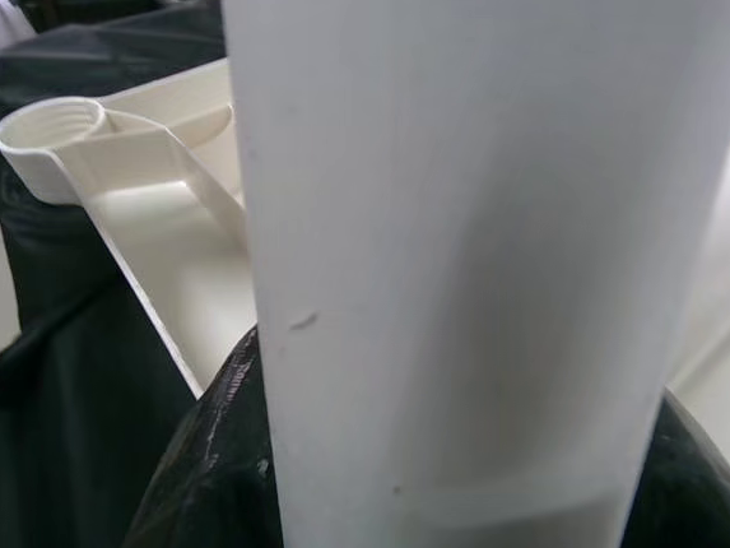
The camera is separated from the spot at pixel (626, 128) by 4.6 centimeters.
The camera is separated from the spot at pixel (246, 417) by 6.3 centimeters.
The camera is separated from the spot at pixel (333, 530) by 5.8 centimeters.
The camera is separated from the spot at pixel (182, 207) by 26.5 centimeters.
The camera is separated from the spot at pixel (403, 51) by 4.2 centimeters.
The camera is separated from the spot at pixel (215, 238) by 25.2 centimeters.
